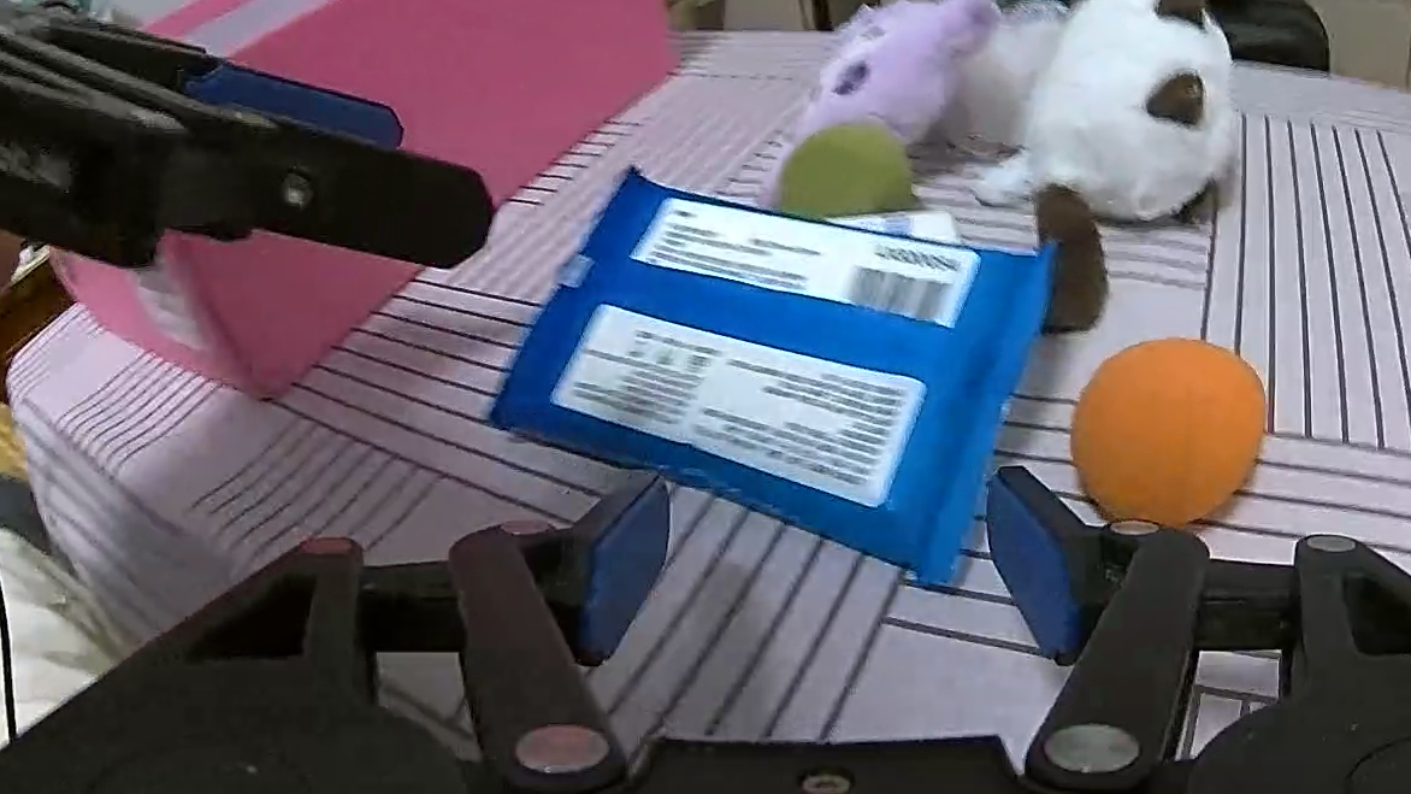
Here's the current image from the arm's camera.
With x set to the purple plush's center column, would img[:, x:] contain the orange ball at (1170, 423)'s center?
Yes

Swiping on a touchscreen showing this image from the purple plush straight over to the orange ball at (1170, 423), would the swipe go right or left?
Right

If the camera fired its flash, would the purple plush catch more of that light than the blue packet at (815, 375)?
No

Compared with the blue packet at (815, 375), does the purple plush need the focus ring turned more toward minimum focus?
No

